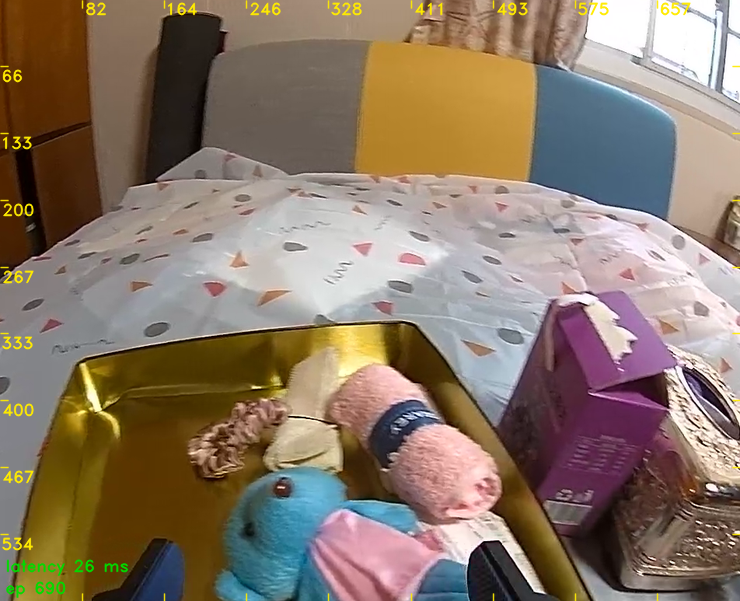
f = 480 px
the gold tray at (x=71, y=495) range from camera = 25.6 centimetres
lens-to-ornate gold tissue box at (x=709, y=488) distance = 20.3 centimetres
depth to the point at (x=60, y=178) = 118.1 centimetres
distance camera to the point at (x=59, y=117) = 114.6 centimetres
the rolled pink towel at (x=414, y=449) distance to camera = 25.2 centimetres
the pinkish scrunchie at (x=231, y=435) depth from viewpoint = 28.1 centimetres
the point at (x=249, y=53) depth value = 106.5 centimetres
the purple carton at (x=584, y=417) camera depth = 23.4 centimetres
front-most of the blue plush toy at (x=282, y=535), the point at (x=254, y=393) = The blue plush toy at (x=282, y=535)
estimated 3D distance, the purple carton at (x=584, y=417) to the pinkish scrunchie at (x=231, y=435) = 21.0 centimetres
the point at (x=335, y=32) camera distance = 118.8 centimetres
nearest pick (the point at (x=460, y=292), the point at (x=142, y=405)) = The point at (x=142, y=405)
